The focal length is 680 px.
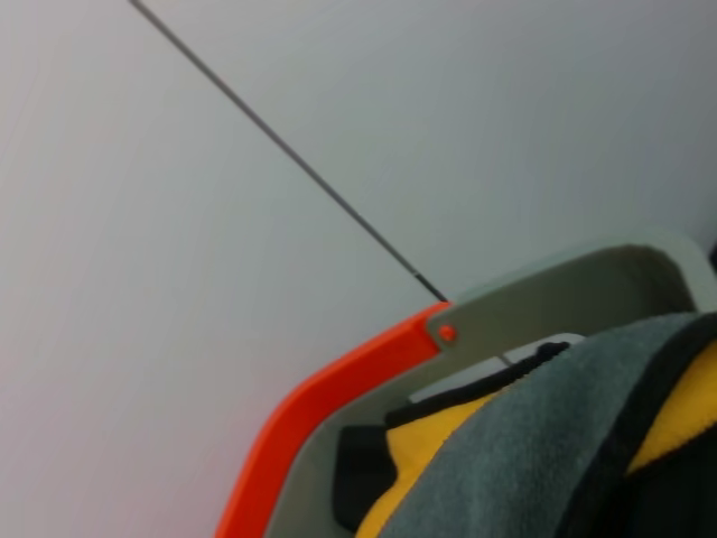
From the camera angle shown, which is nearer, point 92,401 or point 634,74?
point 92,401

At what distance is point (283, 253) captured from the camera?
13.91 inches

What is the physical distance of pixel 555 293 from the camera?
27.6 cm

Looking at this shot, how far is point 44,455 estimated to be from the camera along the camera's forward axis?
1.017 ft

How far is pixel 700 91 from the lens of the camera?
479 millimetres

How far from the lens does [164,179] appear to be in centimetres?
32.8

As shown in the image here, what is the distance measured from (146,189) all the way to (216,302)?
64mm

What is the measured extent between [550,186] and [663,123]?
0.107 meters

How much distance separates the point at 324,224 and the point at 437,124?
0.090 meters

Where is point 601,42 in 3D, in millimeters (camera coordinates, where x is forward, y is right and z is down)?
(436, 158, -146)

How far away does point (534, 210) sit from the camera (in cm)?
42.1

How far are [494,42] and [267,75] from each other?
142 mm

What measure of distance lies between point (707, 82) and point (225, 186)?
0.353 meters

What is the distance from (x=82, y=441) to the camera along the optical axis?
317mm

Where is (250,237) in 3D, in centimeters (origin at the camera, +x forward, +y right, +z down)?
(34.6, -5.1, -1.8)

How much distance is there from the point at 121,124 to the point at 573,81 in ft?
0.894

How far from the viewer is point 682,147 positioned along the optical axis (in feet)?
1.560

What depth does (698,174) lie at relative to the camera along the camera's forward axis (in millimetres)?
485

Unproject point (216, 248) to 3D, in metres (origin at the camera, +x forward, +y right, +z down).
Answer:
(0.339, -0.067, -0.012)
